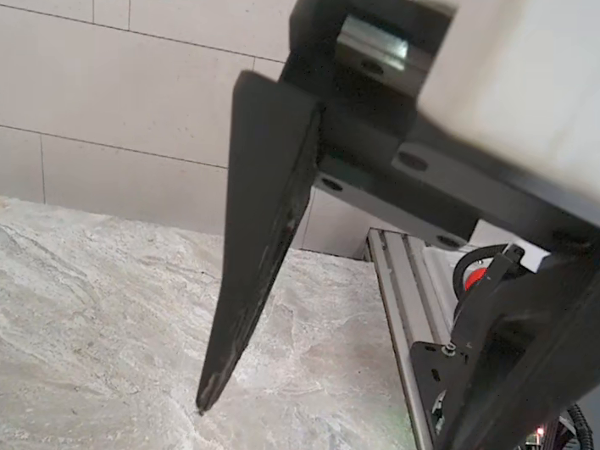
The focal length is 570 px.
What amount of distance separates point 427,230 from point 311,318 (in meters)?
0.392

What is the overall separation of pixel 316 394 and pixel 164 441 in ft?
0.457

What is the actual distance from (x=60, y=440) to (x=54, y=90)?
16.27 inches

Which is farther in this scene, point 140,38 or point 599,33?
point 140,38

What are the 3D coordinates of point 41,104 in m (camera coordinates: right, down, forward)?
(-0.302, -0.126, 0.664)

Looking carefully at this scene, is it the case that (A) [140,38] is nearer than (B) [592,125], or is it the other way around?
(B) [592,125]

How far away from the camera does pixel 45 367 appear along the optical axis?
0.433 m

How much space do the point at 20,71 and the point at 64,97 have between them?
2.01 inches

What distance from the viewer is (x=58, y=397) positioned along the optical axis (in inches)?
16.23

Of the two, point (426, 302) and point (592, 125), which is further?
point (426, 302)

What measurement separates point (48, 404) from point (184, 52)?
1.283 feet

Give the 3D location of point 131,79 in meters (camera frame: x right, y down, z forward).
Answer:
(-0.193, -0.147, 0.657)

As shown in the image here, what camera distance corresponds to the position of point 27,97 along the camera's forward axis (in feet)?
2.163

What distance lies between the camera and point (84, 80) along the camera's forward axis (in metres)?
0.656

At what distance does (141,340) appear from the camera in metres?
0.486

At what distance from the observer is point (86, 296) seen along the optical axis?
0.519 metres

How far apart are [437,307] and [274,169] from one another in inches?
19.89

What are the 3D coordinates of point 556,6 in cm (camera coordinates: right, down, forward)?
(2.4, -1.9, 6.0)

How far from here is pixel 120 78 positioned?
65.7 cm

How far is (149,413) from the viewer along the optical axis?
0.420 metres

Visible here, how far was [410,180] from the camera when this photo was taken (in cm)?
17.6
